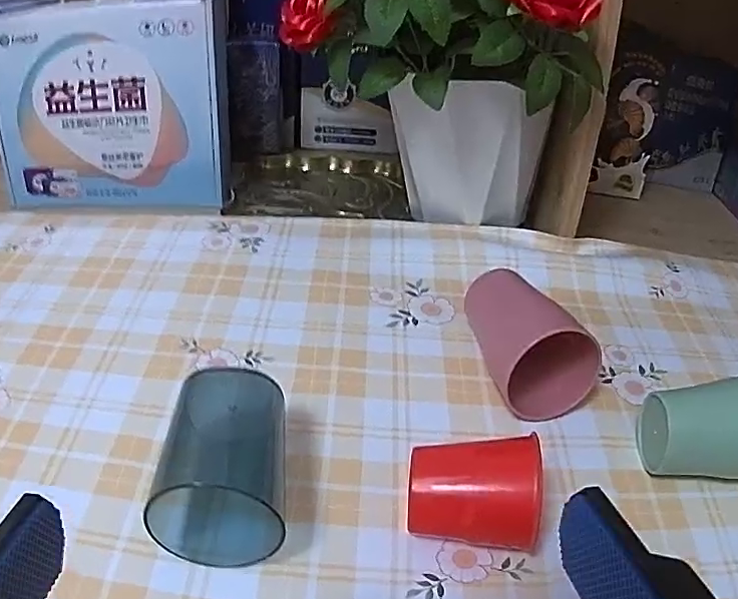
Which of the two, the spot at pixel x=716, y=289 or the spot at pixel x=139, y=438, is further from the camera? the spot at pixel x=716, y=289
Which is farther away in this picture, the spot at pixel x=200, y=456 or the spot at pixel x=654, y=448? the spot at pixel x=654, y=448
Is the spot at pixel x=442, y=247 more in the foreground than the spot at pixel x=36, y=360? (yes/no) no
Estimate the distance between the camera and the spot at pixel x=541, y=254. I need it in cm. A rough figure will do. about 57 centimetres
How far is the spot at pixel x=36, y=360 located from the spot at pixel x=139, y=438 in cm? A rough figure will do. about 12 centimetres
